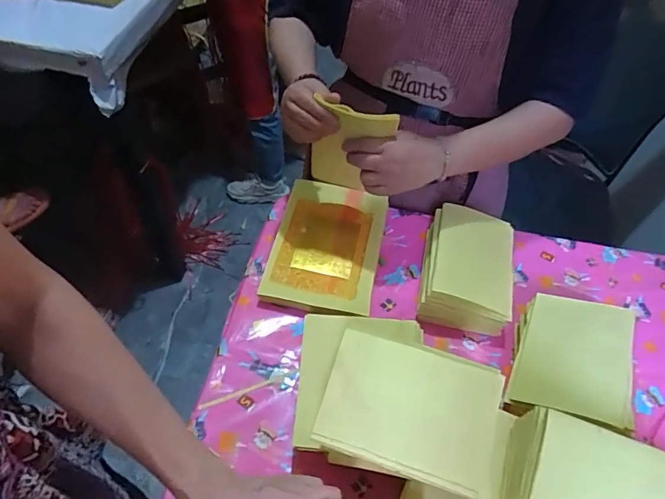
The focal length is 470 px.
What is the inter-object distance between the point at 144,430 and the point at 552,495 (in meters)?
0.362

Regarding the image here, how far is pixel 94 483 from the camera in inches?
19.72

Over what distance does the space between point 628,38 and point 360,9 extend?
818 mm

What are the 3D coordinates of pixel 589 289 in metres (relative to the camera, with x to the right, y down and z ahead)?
(0.400, 0.063, 0.724)

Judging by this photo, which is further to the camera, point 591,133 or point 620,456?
point 591,133

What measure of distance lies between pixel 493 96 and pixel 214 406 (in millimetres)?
586

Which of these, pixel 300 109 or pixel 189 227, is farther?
pixel 189 227

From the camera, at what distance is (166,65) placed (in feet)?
5.793

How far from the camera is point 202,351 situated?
1430 mm

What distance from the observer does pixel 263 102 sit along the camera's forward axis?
1669 mm

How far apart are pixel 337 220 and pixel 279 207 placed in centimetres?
10.2

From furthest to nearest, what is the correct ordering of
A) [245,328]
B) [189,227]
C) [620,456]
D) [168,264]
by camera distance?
[189,227], [168,264], [245,328], [620,456]

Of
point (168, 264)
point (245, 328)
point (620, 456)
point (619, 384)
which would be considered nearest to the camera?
point (620, 456)

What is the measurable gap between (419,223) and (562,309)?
264 millimetres

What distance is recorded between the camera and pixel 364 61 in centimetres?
71.5

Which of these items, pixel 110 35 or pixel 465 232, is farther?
pixel 110 35

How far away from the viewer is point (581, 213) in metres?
1.352

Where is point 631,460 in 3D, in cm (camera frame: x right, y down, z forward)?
(27.7, 19.5, 43.1)

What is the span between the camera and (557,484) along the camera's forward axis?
1.394 feet

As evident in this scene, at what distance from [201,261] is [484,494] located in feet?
4.262

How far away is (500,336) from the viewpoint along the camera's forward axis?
65.8cm

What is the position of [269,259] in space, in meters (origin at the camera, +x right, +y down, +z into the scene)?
(-0.096, 0.015, 0.706)

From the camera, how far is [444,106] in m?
0.696
